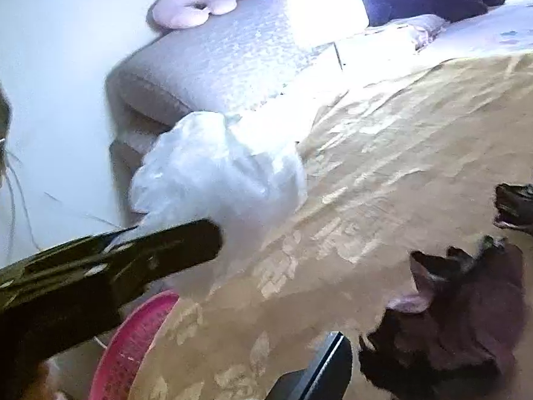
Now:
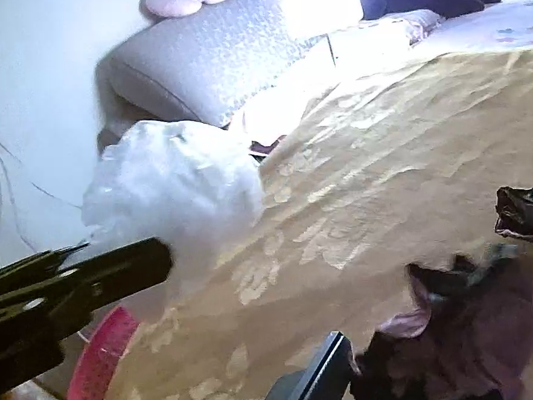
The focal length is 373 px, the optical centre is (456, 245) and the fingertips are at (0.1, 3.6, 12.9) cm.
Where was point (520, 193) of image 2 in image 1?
[516, 189]
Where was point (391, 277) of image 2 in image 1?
[398, 269]
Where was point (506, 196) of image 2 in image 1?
[503, 192]
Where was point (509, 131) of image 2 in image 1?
[509, 132]
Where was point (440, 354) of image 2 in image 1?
[440, 334]
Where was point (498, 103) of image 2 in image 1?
[500, 106]
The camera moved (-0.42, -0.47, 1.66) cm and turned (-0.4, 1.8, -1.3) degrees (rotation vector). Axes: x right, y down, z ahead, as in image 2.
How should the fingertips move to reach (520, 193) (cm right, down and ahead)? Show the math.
In image 1: (516, 189)
Lens distortion: small
Without the rotation = (516, 189) rotated by (0.4, -1.8, 1.3) degrees = (505, 188)
Parallax in x = 505 - 520 = -15 px
Pixels from centre = 505 - 456 = 49 px
Depth = (focal length · move right - pixels from centre · move ahead) / parallax = (373 · (-0.42) - 49 · 1.66) / (-15) = (-156.66 - 81.34) / (-15) = -238 / (-15) = 15.9 cm
Right of the camera = (x - centre x) · depth / focal length = (520 - 456) · 15.9 / 373 = 2.7 cm
Down from the camera = (y - centre y) · depth / focal length = (193 - 245) · 15.9 / 373 = -2.2 cm
Offset = (right, down, depth) - fingertips = (2.7, -2.2, 15.9) - (0.1, 3.6, 12.9) = (2.6, -5.8, 3.0) cm
If I closed now, would that point be between the fingertips? no
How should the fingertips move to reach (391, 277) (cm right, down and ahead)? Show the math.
In image 1: (398, 269)
Lens distortion: small
Without the rotation = (398, 269) rotated by (0.4, -1.8, 1.3) degrees = (385, 265)
Parallax in y = 265 - 277 = -12 px
Pixels from centre = 265 - 245 = 20 px
Depth = (focal length · move down - pixels from centre · move ahead) / parallax = (373 · (-0.47) - 20 · 1.66) / (-12) = (-175.31 - 33.2) / (-12) = -208.51 / (-12) = 17.4 cm
Right of the camera = (x - centre x) · depth / focal length = (391 - 456) · 17.4 / 373 = -3.0 cm
Down from the camera = (y - centre y) · depth / focal length = (277 - 245) · 17.4 / 373 = 1.5 cm
Offset = (right, down, depth) - fingertips = (-3.0, 1.5, 17.4) - (0.1, 3.6, 12.9) = (-3.1, -2.1, 4.5) cm
If I closed now, would that point be between the fingertips? no
